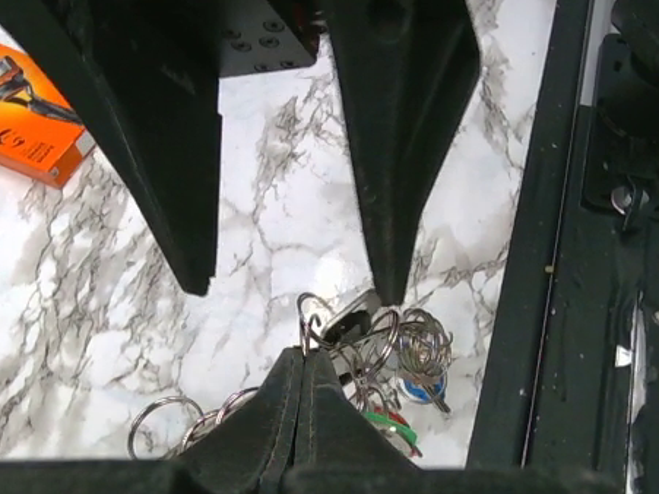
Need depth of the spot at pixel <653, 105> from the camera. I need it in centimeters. 44.4 cm.
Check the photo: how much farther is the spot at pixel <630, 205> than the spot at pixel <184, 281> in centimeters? 26.2 cm.
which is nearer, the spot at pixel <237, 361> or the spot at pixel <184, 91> The spot at pixel <184, 91>.
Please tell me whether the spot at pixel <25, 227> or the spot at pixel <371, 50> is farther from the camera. The spot at pixel <25, 227>.
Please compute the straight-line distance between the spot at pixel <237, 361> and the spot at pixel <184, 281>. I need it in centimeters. 22.5 cm.
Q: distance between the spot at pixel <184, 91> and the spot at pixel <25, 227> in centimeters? 33.9 cm.
